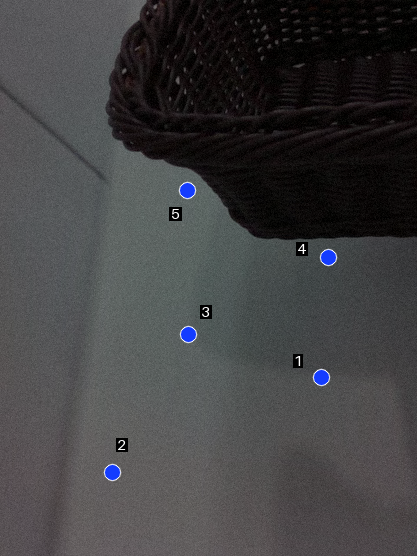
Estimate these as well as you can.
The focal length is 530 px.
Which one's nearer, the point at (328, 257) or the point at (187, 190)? The point at (328, 257)
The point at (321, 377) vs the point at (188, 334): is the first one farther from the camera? No
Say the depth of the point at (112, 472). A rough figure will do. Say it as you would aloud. Thirty-seven centimetres
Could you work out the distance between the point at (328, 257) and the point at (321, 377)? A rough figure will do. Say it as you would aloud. Eight centimetres
